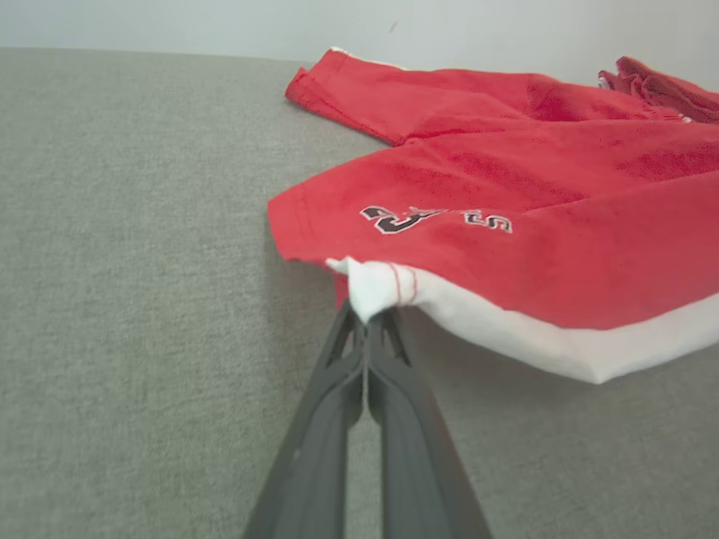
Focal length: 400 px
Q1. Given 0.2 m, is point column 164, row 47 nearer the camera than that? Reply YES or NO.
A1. NO

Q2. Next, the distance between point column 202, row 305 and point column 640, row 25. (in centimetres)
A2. Approx. 87.8 cm

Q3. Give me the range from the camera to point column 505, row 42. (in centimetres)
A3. Approx. 64.2 cm

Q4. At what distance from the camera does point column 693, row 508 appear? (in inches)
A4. Approx. 6.3 in

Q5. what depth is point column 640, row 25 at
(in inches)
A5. Approx. 27.2 in

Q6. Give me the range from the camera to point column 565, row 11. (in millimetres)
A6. Approx. 636 mm

